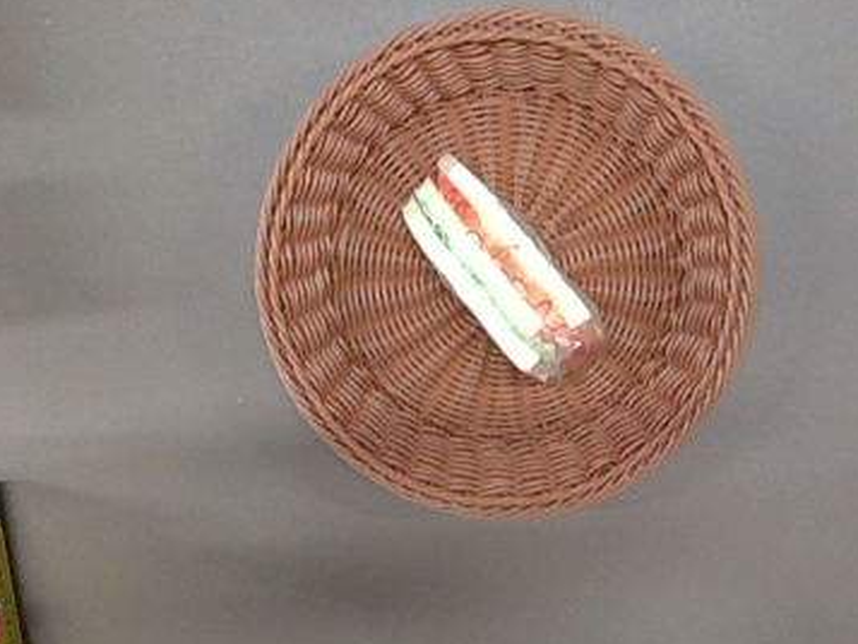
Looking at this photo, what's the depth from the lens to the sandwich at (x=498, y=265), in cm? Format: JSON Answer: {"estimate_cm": 50.2}
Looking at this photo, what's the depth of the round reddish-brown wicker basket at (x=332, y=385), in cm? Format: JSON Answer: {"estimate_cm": 58.2}
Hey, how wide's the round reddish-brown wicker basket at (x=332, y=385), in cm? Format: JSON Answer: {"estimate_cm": 29.2}
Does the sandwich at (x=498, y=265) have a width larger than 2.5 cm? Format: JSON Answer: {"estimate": true}
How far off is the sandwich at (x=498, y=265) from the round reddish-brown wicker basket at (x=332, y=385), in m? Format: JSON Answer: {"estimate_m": 0.143}
